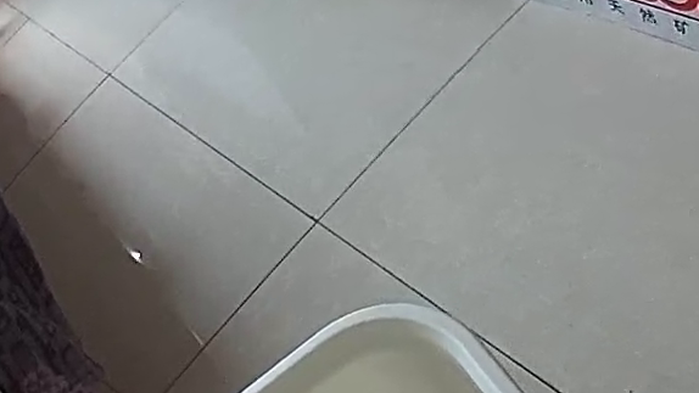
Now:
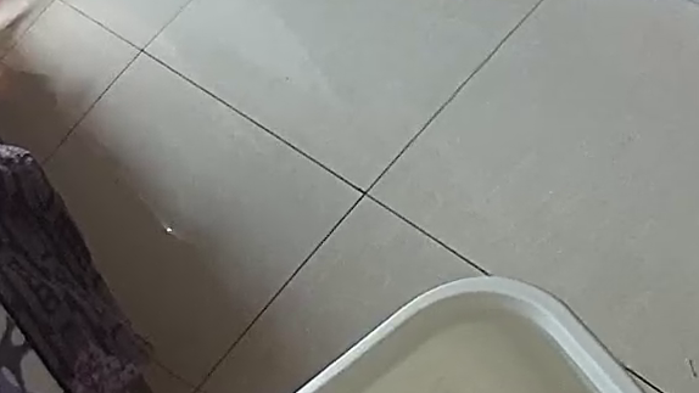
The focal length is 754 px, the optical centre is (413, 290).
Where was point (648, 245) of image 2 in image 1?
[592, 275]
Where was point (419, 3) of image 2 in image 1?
[378, 33]
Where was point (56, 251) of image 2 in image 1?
[9, 271]
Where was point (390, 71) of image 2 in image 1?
[346, 100]
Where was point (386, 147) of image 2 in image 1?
[339, 176]
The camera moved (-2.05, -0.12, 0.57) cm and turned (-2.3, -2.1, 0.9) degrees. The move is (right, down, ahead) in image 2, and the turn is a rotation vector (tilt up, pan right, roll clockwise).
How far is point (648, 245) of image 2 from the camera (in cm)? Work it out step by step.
In image 1: (592, 275)
Lens distortion: too large to triangulate
Depth by eye ≈ 53.1 cm
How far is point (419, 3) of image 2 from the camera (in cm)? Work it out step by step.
In image 1: (378, 33)
Lens distortion: too large to triangulate
Depth by eye ≈ 78.9 cm
